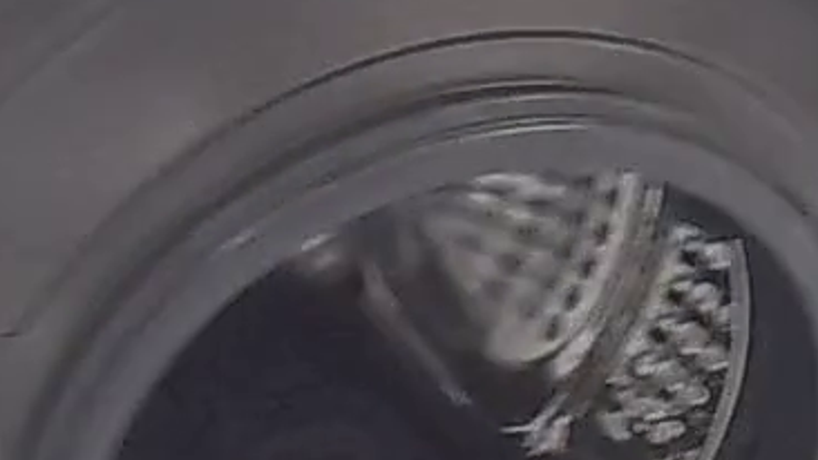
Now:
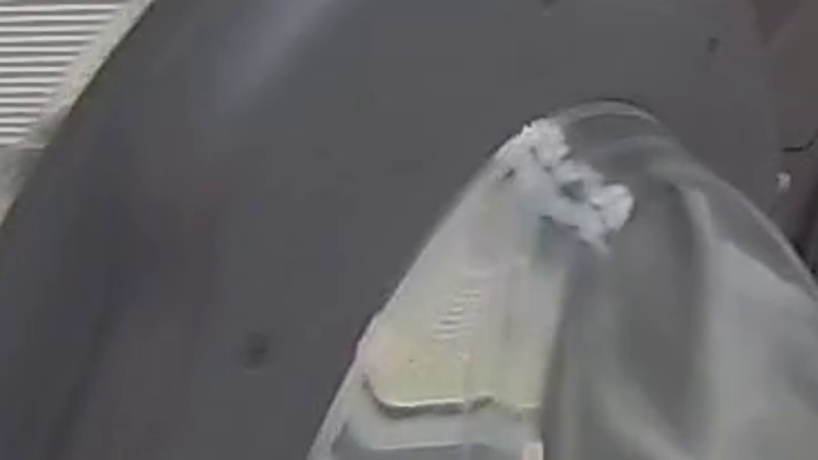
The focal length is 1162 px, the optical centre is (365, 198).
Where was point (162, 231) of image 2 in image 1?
out of view
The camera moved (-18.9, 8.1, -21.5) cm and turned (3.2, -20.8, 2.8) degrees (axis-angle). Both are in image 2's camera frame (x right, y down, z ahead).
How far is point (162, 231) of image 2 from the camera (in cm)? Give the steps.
Same point in image 1: out of view, so can't triangulate
Depth ≈ 20.6 cm
